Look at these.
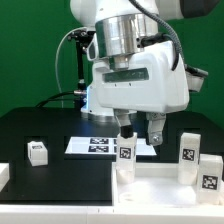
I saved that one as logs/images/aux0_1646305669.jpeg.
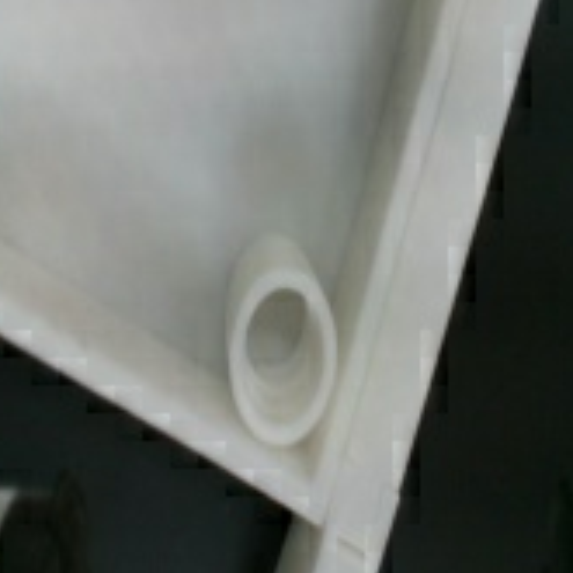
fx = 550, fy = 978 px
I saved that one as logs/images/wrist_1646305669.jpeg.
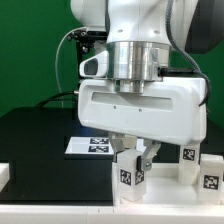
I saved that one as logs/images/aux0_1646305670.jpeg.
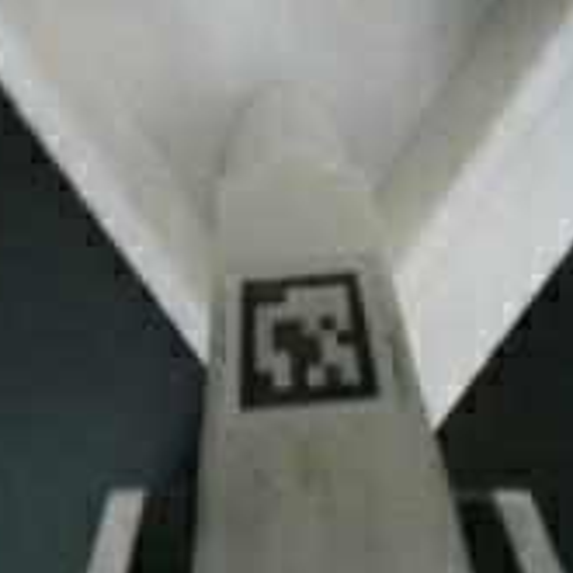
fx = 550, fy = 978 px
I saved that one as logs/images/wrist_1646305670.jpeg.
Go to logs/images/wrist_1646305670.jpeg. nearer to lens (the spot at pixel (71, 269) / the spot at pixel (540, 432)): the spot at pixel (71, 269)
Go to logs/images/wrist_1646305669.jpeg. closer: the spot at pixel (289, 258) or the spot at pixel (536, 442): the spot at pixel (289, 258)
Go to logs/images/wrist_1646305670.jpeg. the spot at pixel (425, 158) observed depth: 13.7 cm
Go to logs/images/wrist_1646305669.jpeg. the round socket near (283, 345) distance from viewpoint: 19.3 cm
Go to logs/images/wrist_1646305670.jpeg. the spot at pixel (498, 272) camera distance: 12.8 cm
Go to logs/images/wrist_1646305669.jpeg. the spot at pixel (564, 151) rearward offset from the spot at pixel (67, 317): 3.8 cm
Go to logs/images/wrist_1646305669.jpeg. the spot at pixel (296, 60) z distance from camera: 18.0 cm
